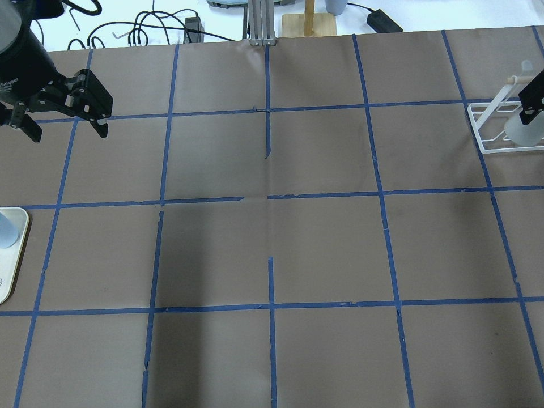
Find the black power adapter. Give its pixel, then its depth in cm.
(378, 20), 116.4 cm
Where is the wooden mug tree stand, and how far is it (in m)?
(309, 23), 1.141 m
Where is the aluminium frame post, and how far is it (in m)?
(261, 12), 0.972 m
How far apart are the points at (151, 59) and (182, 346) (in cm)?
75.0
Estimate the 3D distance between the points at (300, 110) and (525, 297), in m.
0.623
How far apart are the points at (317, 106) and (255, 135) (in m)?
0.171
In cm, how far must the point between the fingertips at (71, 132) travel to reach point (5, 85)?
14.3
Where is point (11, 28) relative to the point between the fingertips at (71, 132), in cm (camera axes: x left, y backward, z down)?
-2.7, 17.3, -6.6
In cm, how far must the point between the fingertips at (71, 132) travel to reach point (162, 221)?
36.3
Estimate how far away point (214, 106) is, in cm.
99.5
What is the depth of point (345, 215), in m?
0.857
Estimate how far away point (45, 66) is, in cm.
41.6
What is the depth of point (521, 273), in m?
0.788
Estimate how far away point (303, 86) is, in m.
1.002
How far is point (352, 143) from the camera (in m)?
0.933
